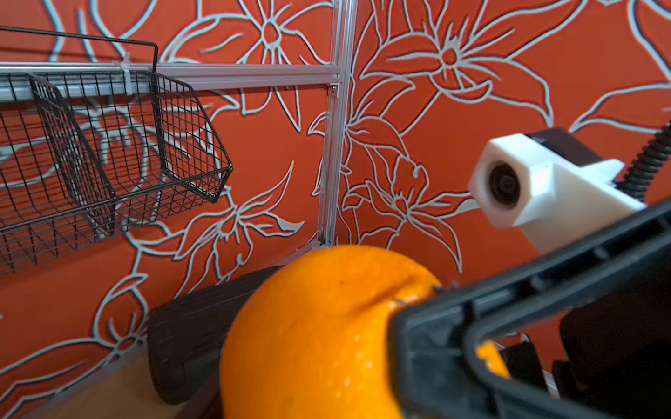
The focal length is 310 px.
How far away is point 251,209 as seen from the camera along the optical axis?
2.116 feet

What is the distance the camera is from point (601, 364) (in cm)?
9.4

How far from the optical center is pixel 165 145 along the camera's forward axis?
453 mm

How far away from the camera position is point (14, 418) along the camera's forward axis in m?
0.46

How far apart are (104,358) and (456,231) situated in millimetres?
633

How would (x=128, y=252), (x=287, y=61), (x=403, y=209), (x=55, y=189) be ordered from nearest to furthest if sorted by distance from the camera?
(x=55, y=189), (x=128, y=252), (x=287, y=61), (x=403, y=209)

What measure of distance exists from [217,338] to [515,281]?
486 millimetres

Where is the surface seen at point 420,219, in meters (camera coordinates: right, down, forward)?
(0.188, 0.018, 0.676)

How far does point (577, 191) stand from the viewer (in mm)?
109

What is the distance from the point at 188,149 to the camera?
497mm

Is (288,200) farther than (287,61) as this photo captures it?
Yes

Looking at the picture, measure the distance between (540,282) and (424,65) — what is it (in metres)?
0.59

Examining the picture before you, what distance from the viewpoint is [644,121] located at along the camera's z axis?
0.39m

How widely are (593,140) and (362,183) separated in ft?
1.47

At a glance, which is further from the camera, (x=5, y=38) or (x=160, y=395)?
(x=160, y=395)

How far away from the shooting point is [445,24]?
0.52 m

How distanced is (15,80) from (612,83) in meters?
0.70

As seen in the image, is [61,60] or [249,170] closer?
[61,60]

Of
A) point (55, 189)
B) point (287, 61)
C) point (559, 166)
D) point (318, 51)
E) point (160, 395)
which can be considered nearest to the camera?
point (559, 166)

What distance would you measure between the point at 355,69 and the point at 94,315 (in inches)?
23.78

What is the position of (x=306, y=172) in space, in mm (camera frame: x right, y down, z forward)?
(-65, -83, 738)

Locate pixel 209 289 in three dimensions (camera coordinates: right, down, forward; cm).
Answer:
(-20.9, 12.4, 55.4)

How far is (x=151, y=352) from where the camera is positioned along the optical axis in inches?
18.22
